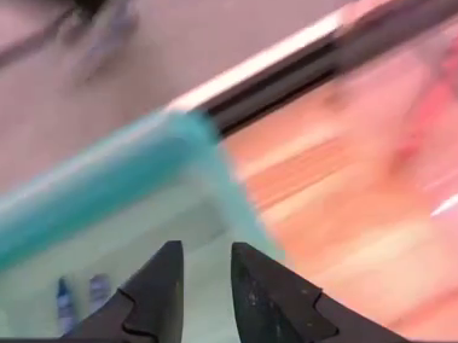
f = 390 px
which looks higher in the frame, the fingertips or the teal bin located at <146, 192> the teal bin located at <146, 192>
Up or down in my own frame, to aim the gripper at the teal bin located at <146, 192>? down
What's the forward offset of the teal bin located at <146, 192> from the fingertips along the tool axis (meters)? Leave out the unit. 0.133
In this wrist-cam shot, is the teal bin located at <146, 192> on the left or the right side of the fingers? left
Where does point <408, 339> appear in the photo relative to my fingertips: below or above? below
